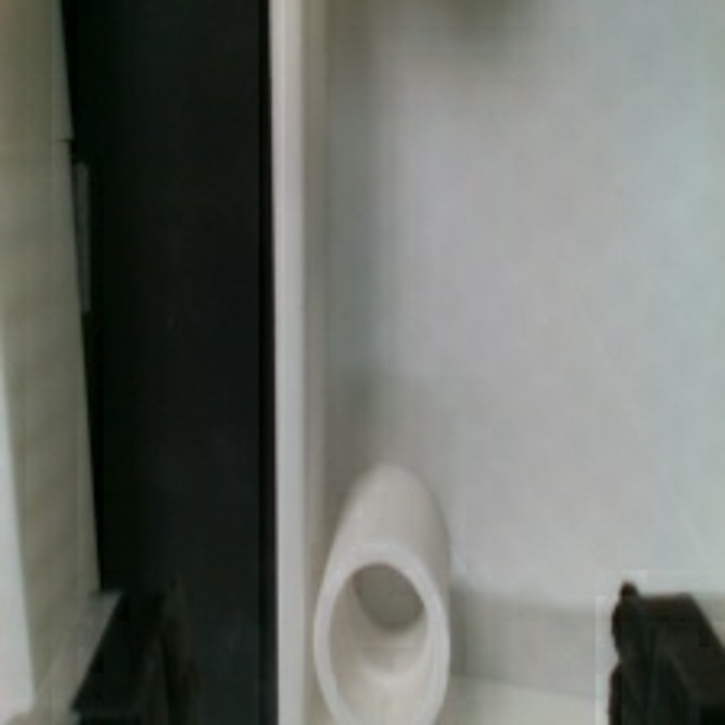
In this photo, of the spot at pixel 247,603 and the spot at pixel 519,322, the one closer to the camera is the spot at pixel 519,322.
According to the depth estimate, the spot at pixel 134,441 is 15.5 centimeters from the camera.
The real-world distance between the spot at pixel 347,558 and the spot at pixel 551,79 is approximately 8.1 centimeters.
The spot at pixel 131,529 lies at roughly 15.9 centimeters from the camera.
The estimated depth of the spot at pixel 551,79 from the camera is 12.4 centimeters.
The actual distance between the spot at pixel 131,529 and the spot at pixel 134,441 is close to 1.7 centimeters.
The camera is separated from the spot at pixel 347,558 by 12.0 centimeters.
